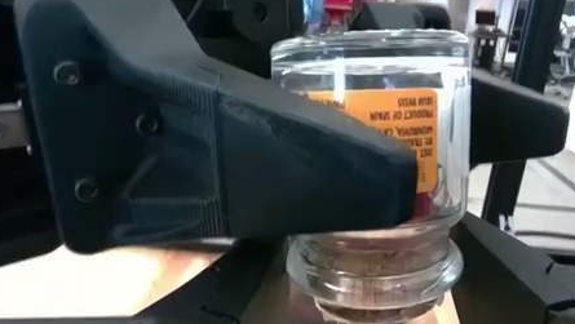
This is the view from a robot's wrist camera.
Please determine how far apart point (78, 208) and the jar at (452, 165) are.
about 78 mm
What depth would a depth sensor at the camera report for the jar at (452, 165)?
about 84 mm
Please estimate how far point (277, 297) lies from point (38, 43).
about 66 mm
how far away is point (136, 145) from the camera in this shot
about 89 mm
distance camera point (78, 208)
about 91 mm
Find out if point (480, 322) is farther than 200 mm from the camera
nope
